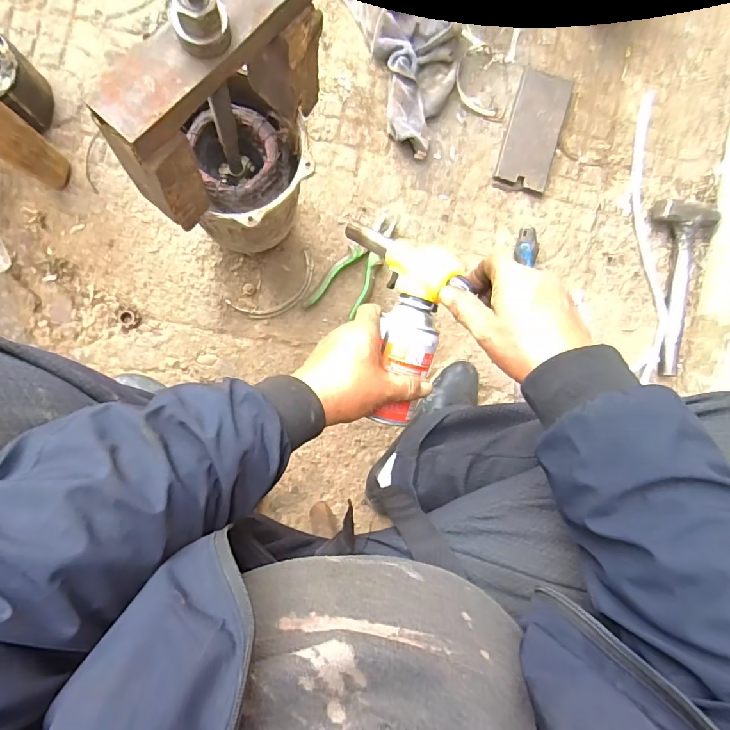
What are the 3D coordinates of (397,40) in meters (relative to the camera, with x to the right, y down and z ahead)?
(0.049, -0.496, 0.701)

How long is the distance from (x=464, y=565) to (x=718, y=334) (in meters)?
0.657

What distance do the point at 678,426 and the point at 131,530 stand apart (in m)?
0.328

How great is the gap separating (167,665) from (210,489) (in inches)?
4.53

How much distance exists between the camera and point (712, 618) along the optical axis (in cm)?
24.7

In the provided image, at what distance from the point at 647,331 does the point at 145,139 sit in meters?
0.801

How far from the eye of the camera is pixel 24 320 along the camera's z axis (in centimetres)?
66.1

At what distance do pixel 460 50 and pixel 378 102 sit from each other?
0.156 meters

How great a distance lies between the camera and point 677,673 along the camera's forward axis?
0.258m

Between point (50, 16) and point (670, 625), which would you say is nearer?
point (670, 625)

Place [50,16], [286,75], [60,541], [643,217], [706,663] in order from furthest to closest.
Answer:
[643,217], [50,16], [286,75], [706,663], [60,541]

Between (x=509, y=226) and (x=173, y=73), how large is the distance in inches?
23.01

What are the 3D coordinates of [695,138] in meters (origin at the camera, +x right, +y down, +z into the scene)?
(0.592, -0.406, 0.825)

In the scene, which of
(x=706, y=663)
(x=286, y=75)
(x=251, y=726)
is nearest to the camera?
(x=251, y=726)

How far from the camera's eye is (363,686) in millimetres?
221

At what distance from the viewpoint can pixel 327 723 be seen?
0.684ft

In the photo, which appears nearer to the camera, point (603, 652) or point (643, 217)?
point (603, 652)

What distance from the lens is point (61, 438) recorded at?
263 millimetres

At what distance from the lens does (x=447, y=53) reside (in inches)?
28.80

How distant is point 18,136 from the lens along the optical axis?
0.569 metres

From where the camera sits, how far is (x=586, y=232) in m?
0.796

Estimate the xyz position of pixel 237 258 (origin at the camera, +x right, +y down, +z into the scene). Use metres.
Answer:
(-0.199, -0.167, 0.719)

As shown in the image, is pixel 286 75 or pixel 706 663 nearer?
pixel 706 663
